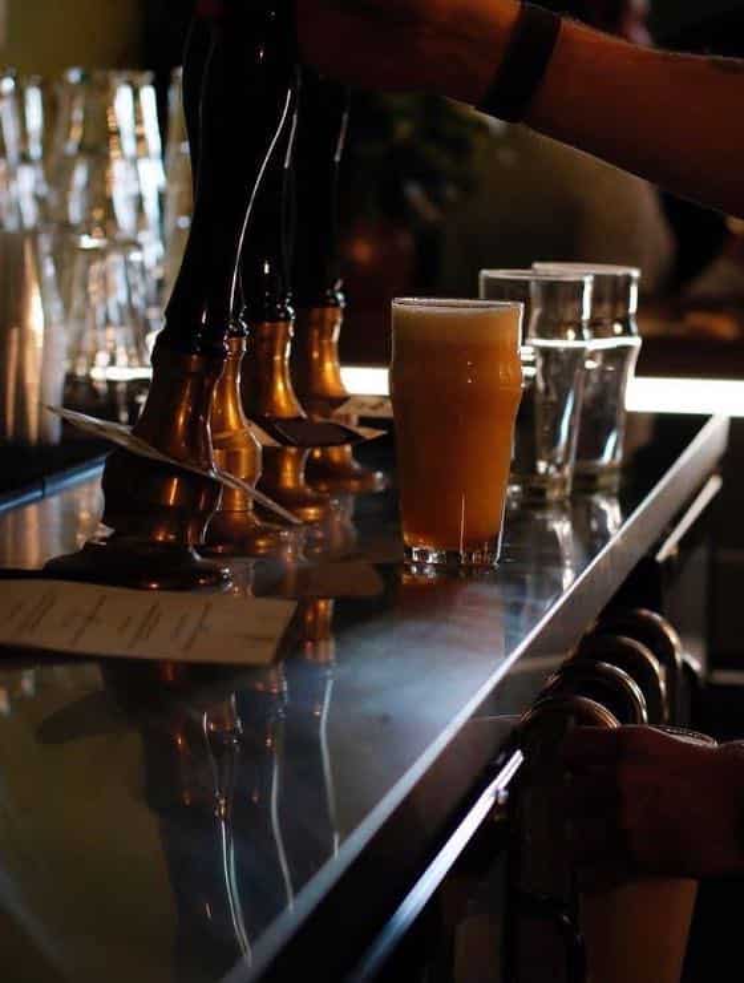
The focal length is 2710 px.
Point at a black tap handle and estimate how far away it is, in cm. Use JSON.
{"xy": [319, 190], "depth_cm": 177.5}
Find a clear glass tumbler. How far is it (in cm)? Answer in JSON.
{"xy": [455, 425], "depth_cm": 160.5}
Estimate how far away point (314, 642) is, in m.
1.45
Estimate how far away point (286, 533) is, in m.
1.65
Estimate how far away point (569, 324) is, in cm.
182.8
